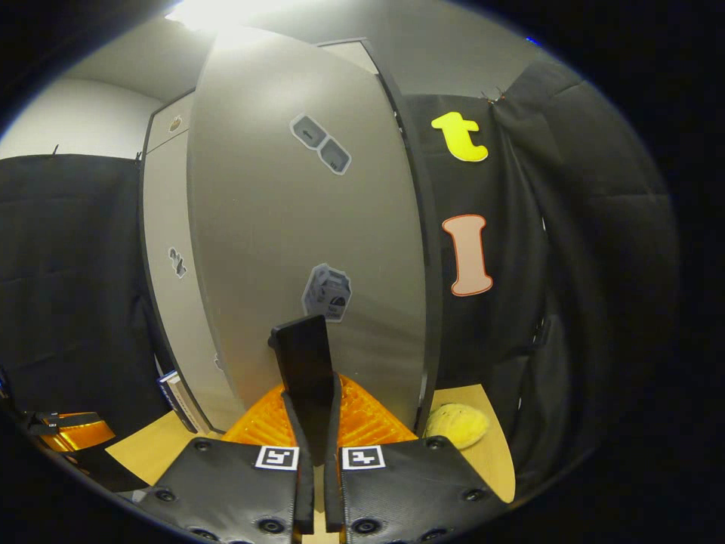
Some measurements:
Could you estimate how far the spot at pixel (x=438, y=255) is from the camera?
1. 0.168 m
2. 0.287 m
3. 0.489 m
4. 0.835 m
2.
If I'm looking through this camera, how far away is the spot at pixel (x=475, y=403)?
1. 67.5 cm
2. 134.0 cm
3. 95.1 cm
1.
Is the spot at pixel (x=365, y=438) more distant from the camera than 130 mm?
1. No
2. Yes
1.
